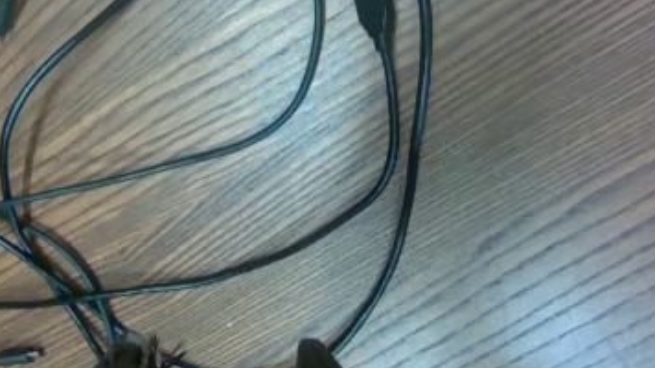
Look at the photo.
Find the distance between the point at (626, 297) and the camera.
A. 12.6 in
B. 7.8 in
A
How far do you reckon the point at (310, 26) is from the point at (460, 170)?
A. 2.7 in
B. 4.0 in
B
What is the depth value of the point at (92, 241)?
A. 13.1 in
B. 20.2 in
A
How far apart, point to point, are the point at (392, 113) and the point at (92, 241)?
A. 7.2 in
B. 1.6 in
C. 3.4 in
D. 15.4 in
A
